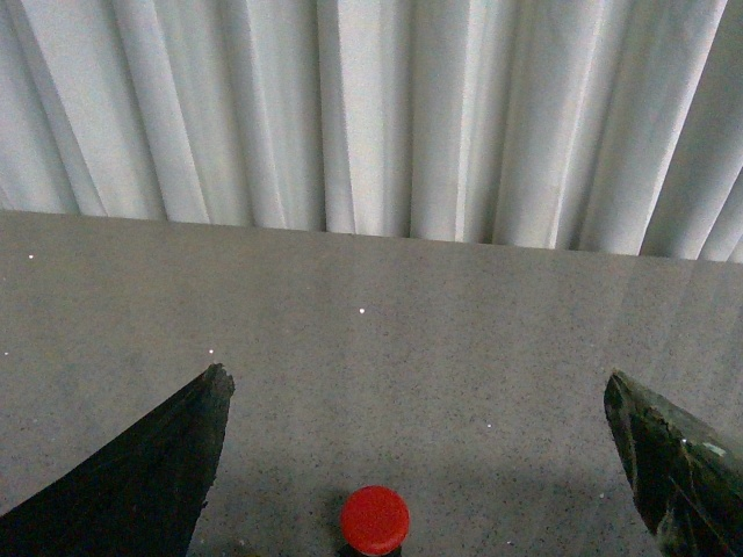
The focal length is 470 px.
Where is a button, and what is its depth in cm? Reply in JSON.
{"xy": [375, 520], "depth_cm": 24.8}
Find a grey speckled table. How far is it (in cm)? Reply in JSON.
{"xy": [487, 312], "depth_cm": 55.0}
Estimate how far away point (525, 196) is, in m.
0.652
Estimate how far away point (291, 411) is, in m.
0.414
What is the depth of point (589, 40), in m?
0.528
